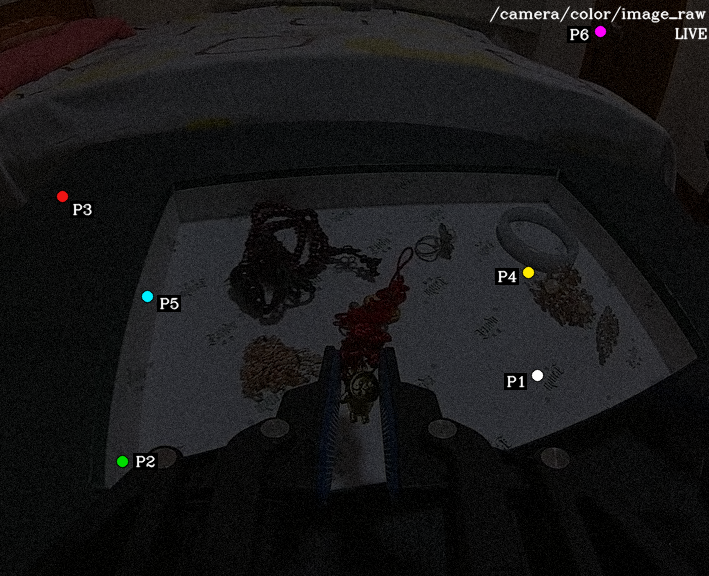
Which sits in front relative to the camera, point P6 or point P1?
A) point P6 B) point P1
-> B
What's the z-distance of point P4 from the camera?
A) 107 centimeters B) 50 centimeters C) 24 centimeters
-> C
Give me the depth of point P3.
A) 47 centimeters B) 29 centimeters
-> B
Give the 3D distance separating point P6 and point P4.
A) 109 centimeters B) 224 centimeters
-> B
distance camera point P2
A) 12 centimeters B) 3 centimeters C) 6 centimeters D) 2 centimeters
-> A
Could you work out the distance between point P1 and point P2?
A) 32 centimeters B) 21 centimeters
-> B
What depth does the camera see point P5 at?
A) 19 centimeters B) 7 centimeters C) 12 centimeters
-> A
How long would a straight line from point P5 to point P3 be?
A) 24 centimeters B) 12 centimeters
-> A
